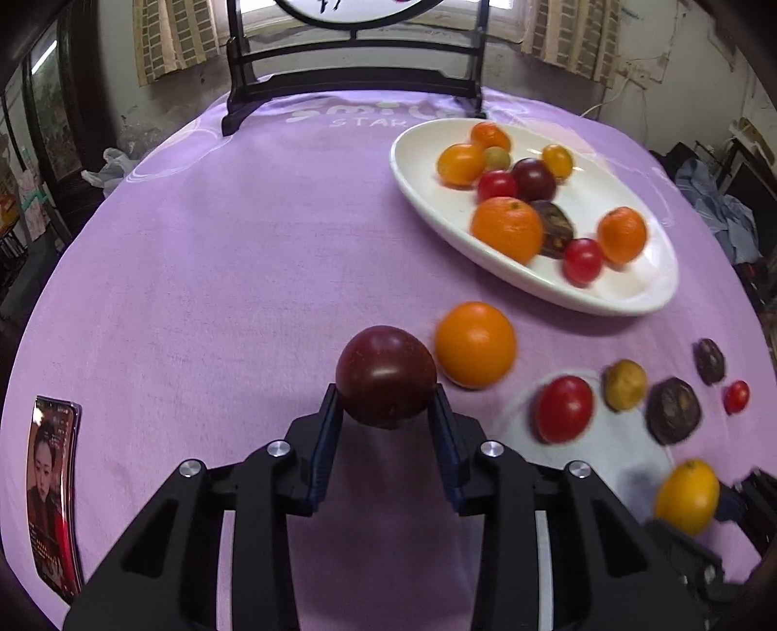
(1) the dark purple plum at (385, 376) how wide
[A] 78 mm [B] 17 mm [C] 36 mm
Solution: C
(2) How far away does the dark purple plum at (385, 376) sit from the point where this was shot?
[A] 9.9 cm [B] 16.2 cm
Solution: A
